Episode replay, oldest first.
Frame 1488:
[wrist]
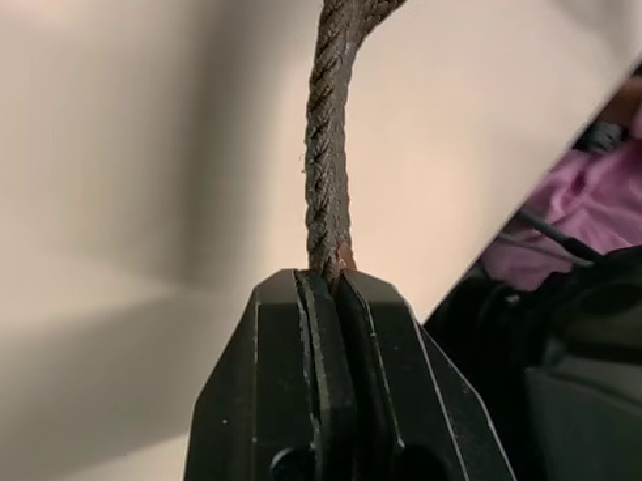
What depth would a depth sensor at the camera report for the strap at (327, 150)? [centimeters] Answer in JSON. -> {"answer_cm": 8.9}
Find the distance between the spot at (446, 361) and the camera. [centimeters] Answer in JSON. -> {"answer_cm": 6.8}
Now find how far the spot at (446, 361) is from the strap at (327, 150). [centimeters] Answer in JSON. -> {"answer_cm": 4.0}
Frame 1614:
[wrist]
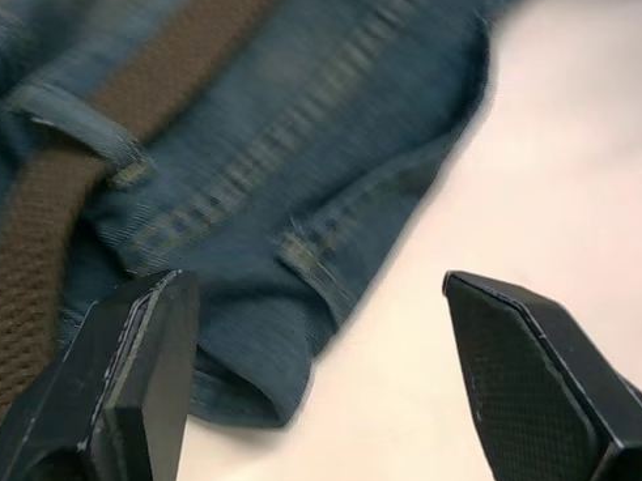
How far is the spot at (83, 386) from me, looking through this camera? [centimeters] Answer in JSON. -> {"answer_cm": 5.7}
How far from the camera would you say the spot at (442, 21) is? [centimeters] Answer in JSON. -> {"answer_cm": 24.4}
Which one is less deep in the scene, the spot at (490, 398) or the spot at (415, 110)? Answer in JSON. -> {"answer": "spot at (490, 398)"}
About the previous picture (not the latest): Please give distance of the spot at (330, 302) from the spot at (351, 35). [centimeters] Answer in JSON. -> {"answer_cm": 5.1}
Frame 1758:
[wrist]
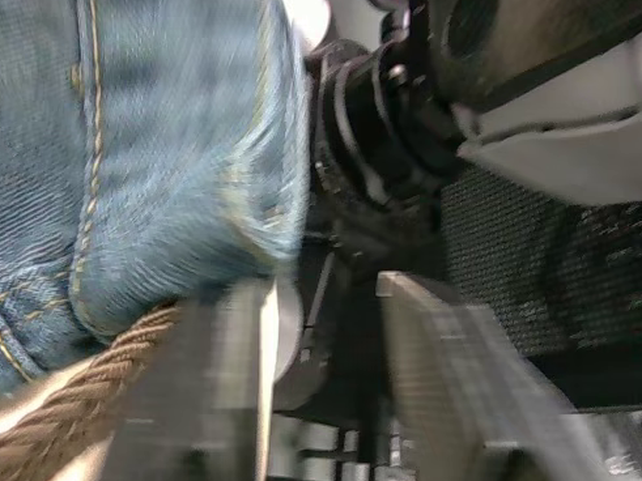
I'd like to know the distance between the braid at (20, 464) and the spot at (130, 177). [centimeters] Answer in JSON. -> {"answer_cm": 5.8}
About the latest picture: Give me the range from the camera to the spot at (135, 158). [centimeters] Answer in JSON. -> {"answer_cm": 10.8}
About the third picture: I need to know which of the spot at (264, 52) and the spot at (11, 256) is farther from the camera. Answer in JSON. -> {"answer": "spot at (264, 52)"}
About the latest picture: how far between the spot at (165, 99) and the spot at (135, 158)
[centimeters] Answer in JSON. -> {"answer_cm": 1.6}
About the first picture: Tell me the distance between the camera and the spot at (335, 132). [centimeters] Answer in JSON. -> {"answer_cm": 9.0}
